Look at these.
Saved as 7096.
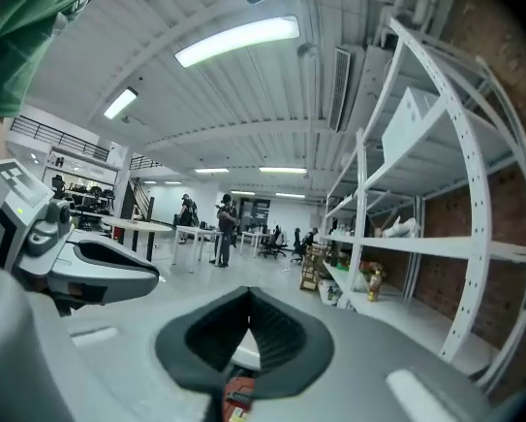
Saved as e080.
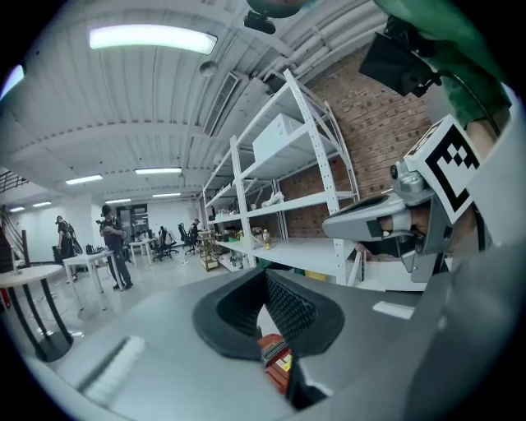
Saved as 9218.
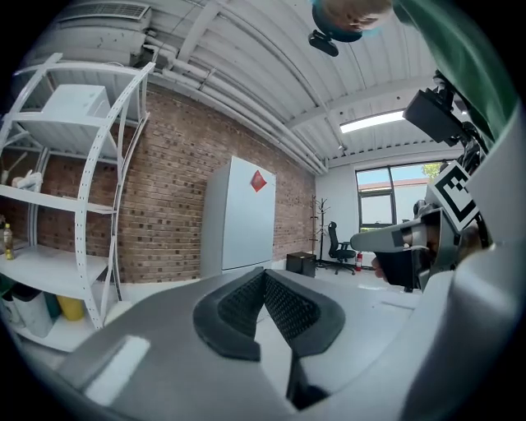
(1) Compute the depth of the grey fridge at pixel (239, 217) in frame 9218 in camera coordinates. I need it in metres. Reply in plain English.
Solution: 0.90 meters or so.
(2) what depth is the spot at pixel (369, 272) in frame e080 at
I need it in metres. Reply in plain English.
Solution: It's roughly 0.86 meters from the lens.
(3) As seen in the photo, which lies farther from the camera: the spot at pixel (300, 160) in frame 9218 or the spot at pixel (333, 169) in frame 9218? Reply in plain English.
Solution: That would be the spot at pixel (333, 169) in frame 9218.
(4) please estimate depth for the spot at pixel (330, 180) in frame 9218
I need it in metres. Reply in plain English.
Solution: Looks like 3.24 meters.
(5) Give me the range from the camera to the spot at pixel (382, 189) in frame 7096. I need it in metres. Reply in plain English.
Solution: It's roughly 1.10 meters from the lens.
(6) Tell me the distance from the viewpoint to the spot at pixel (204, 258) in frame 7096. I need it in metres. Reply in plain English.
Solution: It's 3.31 meters away.
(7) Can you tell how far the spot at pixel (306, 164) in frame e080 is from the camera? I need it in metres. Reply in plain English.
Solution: 1.29 meters.
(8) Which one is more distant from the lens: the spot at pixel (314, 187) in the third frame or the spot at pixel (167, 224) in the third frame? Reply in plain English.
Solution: The spot at pixel (314, 187) in the third frame is deeper.
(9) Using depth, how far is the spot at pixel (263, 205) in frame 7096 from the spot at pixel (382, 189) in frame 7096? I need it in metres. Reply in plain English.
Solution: ~4.27 meters
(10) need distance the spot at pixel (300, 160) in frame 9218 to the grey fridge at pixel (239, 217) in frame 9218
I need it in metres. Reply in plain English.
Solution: Close to 2.41 meters.
